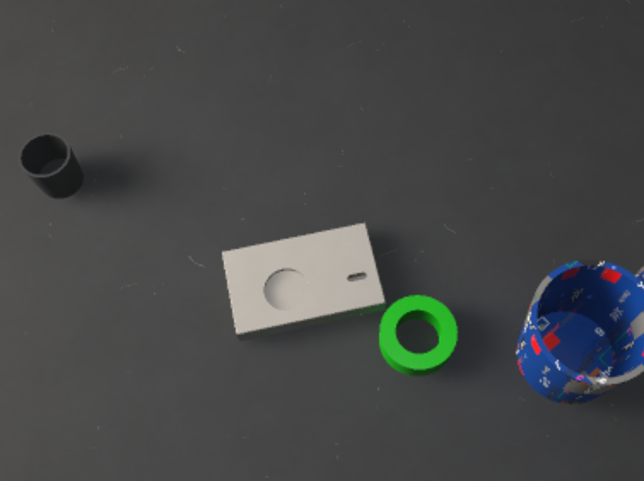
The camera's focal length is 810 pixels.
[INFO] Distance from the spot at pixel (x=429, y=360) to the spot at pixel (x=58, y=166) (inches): 12.6
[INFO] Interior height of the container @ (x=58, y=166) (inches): 1.2
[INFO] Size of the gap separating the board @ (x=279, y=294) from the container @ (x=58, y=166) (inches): 5.1
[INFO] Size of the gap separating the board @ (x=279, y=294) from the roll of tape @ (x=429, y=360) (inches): 0.2
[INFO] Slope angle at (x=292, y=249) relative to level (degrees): 0
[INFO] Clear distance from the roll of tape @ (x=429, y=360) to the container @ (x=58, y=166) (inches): 10.0
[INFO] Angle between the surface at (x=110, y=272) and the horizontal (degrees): 0
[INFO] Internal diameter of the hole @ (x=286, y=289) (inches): 1.3
